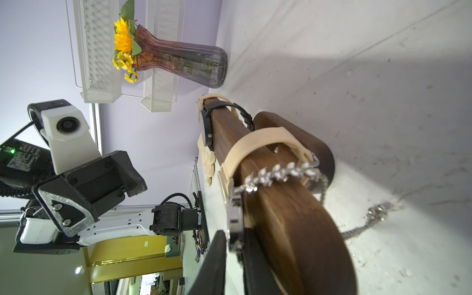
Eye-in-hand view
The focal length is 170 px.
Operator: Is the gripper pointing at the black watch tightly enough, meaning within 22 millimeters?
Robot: no
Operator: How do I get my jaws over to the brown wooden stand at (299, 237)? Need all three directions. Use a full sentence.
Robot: Relative to the gripper's fingertips, the brown wooden stand at (299, 237) is positioned 24 millimeters right, 32 millimeters up and 22 millimeters back.
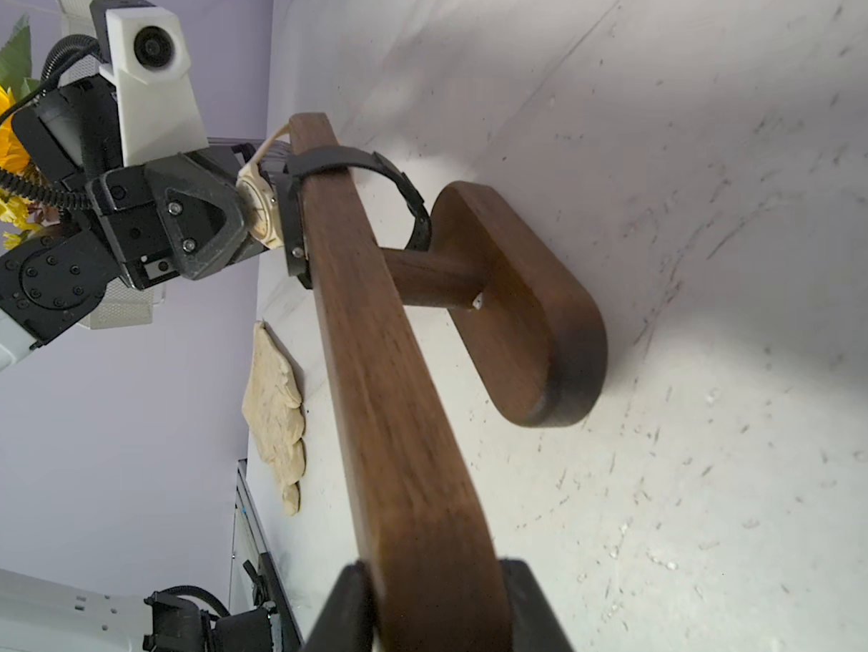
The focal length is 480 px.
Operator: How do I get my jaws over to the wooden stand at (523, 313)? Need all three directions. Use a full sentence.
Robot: Relative to the gripper's fingertips, the wooden stand at (523, 313) is positioned 33 millimeters right, 8 millimeters up and 98 millimeters forward.
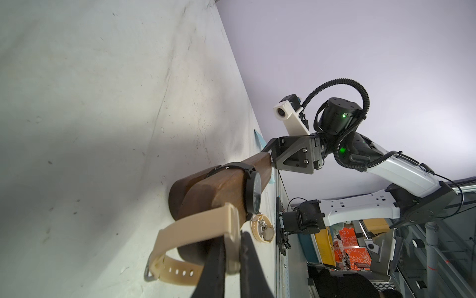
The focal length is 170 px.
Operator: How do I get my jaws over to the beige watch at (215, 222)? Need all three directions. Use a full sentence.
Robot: Relative to the gripper's fingertips, the beige watch at (215, 222) is positioned 9 millimeters left, 20 millimeters up and 5 millimeters back.
